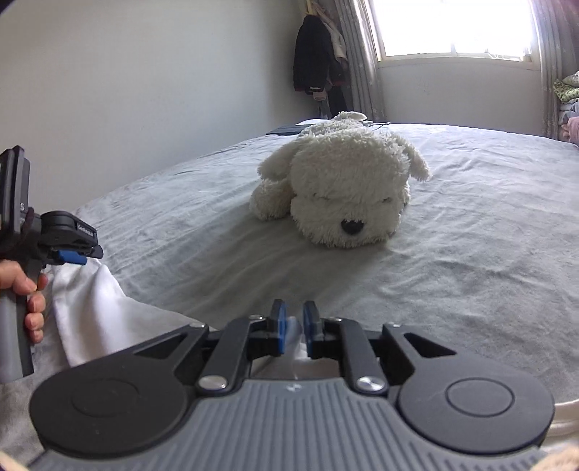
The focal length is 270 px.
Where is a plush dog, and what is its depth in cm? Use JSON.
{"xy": [340, 188], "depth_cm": 24.5}
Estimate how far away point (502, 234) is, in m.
0.22
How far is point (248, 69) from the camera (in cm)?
176.6
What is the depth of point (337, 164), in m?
0.24
